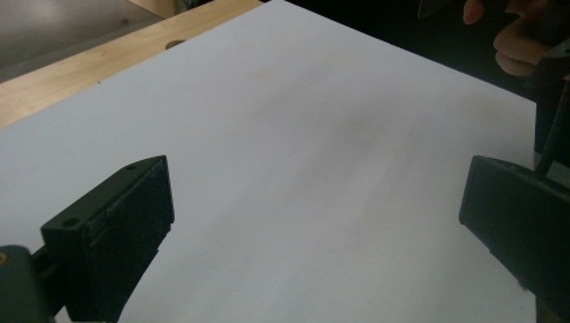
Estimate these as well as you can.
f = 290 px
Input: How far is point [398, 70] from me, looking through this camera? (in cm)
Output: roughly 46.8 centimeters
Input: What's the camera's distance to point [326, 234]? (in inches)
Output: roughly 10.2 inches
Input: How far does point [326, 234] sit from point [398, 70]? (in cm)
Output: roughly 33.2 centimeters
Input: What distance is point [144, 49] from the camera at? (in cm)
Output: roughly 44.1 centimeters
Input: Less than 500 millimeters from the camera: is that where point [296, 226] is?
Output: yes
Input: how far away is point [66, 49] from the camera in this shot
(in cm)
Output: roughly 147.3 centimeters
